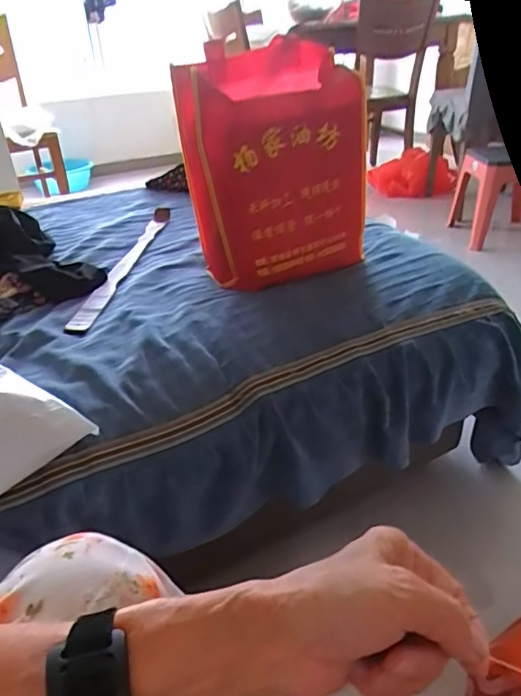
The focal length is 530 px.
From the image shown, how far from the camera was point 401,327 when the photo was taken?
28.82 inches

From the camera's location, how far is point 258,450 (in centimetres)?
63.8

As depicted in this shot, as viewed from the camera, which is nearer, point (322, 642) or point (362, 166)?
point (322, 642)

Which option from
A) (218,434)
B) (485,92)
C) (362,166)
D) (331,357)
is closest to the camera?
(218,434)

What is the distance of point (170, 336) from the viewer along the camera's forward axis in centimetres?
70.8

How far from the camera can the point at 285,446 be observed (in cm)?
64.2

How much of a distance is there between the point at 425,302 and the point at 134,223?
0.648 metres

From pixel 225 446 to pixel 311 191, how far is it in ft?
1.358

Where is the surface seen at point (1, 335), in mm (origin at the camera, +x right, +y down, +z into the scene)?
(-362, -17, 743)

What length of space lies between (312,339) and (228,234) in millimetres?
234

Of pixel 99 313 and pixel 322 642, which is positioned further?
pixel 99 313

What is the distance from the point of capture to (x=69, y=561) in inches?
12.98

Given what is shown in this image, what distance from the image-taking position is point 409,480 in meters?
1.035

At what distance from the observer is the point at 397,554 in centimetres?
28.1

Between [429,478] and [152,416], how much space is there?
2.079 feet

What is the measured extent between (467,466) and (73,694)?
91.6cm

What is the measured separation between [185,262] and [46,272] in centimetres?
23.1

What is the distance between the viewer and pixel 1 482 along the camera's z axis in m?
0.521

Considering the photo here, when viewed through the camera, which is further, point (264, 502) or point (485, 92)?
point (485, 92)

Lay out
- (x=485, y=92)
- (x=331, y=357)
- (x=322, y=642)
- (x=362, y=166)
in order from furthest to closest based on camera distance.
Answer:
(x=485, y=92)
(x=362, y=166)
(x=331, y=357)
(x=322, y=642)

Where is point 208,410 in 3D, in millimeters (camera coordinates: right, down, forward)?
(-61, 73, 625)

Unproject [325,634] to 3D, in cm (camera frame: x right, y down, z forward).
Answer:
(3.0, 13.0, 24.2)

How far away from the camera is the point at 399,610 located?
243mm
